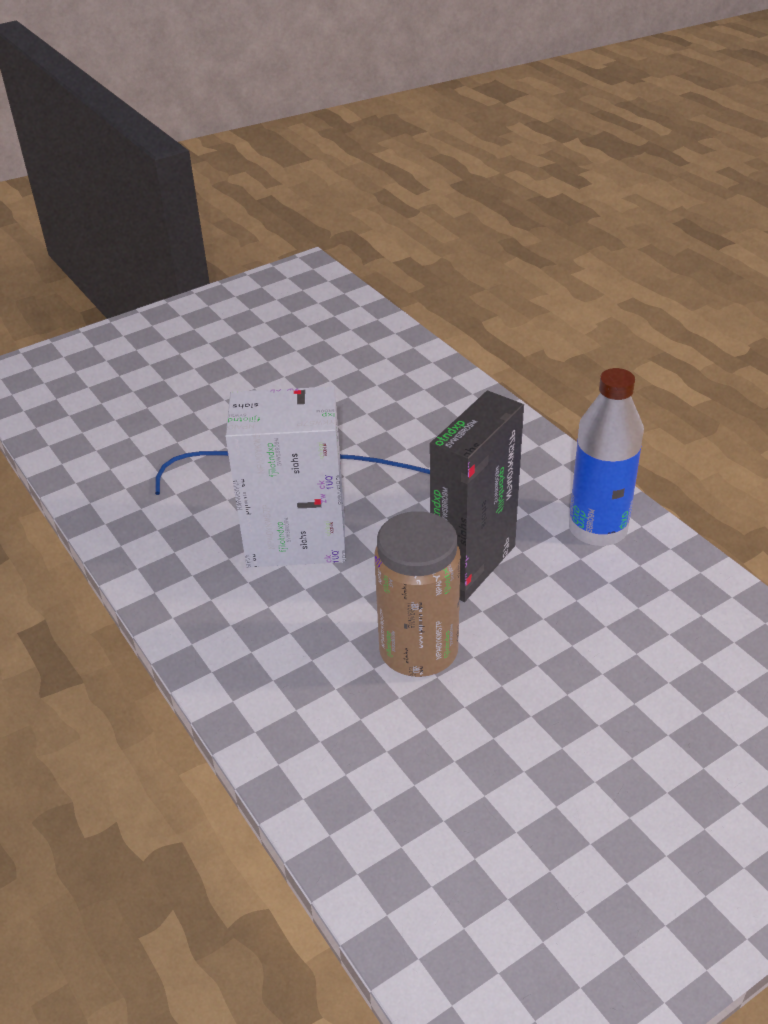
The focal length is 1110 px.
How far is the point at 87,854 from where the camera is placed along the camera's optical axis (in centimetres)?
154.6

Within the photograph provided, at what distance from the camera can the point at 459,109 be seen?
3.46 meters

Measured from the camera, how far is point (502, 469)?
969mm

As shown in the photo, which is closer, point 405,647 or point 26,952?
point 405,647

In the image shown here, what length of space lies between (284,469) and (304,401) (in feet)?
0.21

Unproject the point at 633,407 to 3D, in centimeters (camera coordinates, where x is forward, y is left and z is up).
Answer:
(98.2, -22.1, 9.3)

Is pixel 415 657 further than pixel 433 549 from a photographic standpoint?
Yes

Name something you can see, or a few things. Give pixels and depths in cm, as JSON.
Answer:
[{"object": "box", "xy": [287, 475], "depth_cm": 98.3}, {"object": "bottle", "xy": [606, 462], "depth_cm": 99.6}]

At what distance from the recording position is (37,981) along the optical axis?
1.41 metres

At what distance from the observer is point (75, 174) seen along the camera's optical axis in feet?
7.70

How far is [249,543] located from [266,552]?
19mm

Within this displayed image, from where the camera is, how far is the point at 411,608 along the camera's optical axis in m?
0.89

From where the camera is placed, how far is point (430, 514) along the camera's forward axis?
0.90 metres

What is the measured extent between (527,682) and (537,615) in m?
0.08

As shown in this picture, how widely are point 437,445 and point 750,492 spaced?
4.335ft

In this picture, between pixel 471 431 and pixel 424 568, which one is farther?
pixel 471 431

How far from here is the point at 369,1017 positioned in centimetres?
136.5

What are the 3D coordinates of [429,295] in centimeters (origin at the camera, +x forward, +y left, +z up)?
(263.4, -10.8, 51.4)
